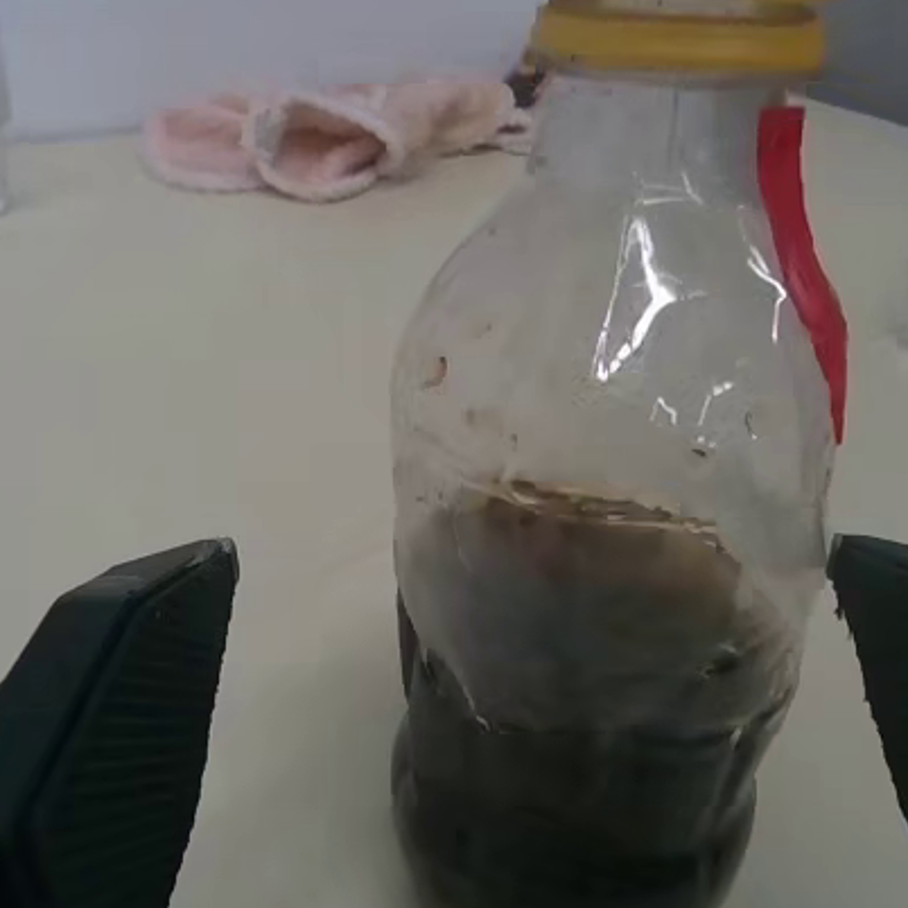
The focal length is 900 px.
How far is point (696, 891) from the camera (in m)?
0.130
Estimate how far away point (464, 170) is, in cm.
51.7
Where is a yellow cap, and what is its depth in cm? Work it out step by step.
Location: (676, 39)
Edge pixels: (545, 6), (807, 6)
Apparent size = 807 - 545 = 262 px
Real size: about 2.4 cm
Distance = focal length * real size / apparent size = 900 * 2.4 / 262 = 8.2 cm
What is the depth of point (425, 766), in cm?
13.3
